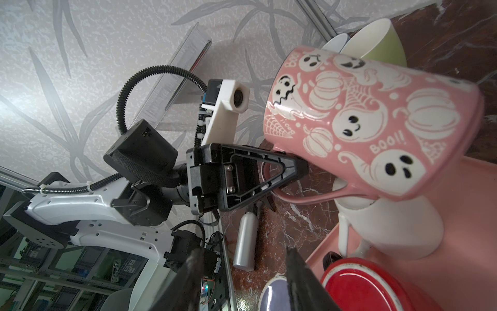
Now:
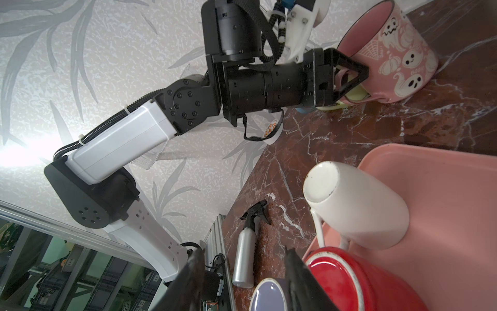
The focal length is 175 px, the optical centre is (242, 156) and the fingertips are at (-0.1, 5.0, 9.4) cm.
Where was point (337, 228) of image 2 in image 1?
[365, 236]
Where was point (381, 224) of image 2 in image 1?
[417, 239]
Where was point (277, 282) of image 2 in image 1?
[286, 281]
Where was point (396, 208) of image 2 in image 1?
[432, 225]
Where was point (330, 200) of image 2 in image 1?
[367, 210]
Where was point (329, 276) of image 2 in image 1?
[359, 288]
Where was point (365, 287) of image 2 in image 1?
[406, 306]
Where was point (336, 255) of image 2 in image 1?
[372, 271]
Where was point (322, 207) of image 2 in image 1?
[355, 215]
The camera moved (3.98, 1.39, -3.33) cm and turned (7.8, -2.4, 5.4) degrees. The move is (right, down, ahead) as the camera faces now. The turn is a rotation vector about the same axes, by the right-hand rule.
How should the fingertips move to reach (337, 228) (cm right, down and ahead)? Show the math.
Match in image 1: (365, 236)
Lens distortion: small
Corrected for the turn = (365, 236) rotated by (-7.8, 2.4, -5.4) degrees = (395, 256)
Disparity in x = 395 - 337 = 58 px
Pixels from centre = 395 - 242 = 153 px
Depth = (focal length · move right - pixels from centre · move ahead) / disparity = (175 · 3.98 - 153 · (-3.33)) / 58 = (696.5 - (-509.49)) / 58 = 1205.99 / 58 = 20.8 cm
Right of the camera ≈ 11.5 cm
Down from the camera ≈ 8.0 cm
Offset = (right, down, depth) - fingertips = (11.5, 8.0, 20.8) - (-0.1, 5.0, 9.4) = (11.6, 3.0, 11.4) cm
Between the fingers? no
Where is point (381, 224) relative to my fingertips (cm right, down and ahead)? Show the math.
Match in image 1: (417, 239)
Lens distortion: small
Corrected for the turn = (417, 239) rotated by (-7.8, 2.4, -5.4) degrees = (456, 255)
Disparity in x = 456 - 381 = 75 px
Pixels from centre = 456 - 242 = 214 px
Depth = (focal length · move right - pixels from centre · move ahead) / disparity = (175 · 3.98 - 214 · (-3.33)) / 75 = (696.5 - (-712.62)) / 75 = 1409.12 / 75 = 18.8 cm
Right of the camera ≈ 15.1 cm
Down from the camera ≈ 6.8 cm
Offset = (right, down, depth) - fingertips = (15.1, 6.8, 18.8) - (-0.1, 5.0, 9.4) = (15.2, 1.8, 9.4) cm
Between the fingers? no
